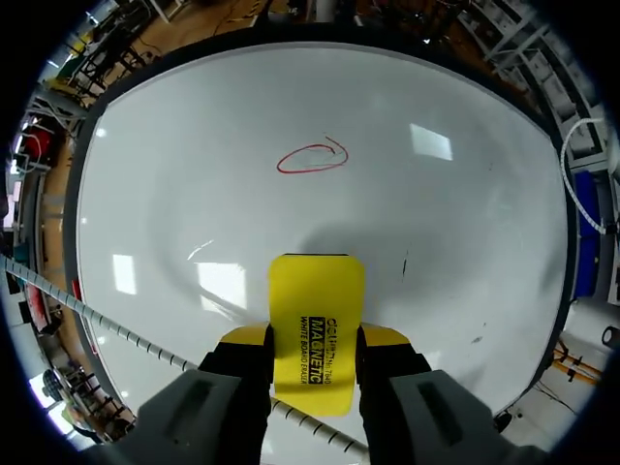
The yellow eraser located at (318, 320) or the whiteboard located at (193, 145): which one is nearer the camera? yellow eraser
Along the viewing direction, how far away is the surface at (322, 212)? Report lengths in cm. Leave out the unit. 15.1
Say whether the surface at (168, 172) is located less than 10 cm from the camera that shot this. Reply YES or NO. NO
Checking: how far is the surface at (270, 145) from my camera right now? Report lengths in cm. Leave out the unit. 15.1
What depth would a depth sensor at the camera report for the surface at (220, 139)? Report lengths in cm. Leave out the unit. 15.0
